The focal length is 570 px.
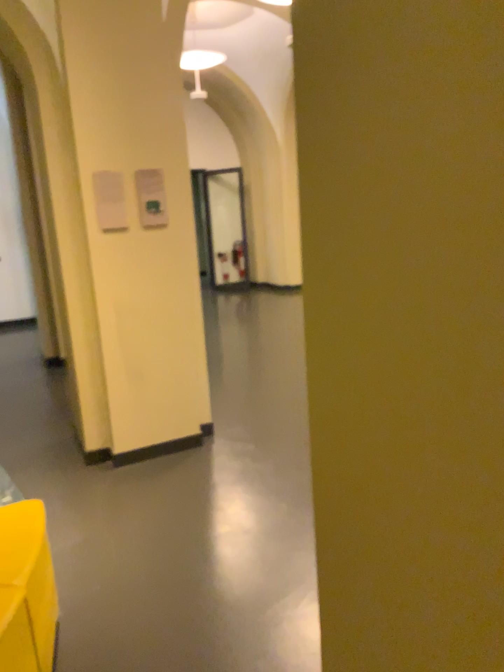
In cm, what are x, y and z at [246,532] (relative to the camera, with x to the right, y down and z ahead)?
(-2, 93, 259)

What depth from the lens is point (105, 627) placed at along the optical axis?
206cm

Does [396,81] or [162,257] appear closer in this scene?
[396,81]

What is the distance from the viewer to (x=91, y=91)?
299 centimetres

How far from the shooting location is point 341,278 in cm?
62

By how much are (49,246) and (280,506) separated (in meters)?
1.96

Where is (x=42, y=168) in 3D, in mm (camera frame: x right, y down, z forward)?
(-1175, -904, 3191)

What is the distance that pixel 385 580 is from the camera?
62 cm

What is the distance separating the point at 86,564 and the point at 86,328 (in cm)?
135

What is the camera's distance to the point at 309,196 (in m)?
0.66

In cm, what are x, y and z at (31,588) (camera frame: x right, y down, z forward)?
(-66, 78, 171)

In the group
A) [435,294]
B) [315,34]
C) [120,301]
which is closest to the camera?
[435,294]

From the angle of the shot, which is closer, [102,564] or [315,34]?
[315,34]

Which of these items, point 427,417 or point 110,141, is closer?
point 427,417

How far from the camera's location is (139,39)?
3.05 metres

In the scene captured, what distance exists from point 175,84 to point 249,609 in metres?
2.62

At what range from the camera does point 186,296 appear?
11.4 ft

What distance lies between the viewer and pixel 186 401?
3541 mm

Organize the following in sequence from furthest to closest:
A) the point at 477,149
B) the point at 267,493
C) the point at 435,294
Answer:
1. the point at 267,493
2. the point at 435,294
3. the point at 477,149

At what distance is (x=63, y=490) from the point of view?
10.2 ft

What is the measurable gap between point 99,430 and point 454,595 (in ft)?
10.1

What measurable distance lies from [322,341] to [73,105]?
9.29ft

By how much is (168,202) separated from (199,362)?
101cm
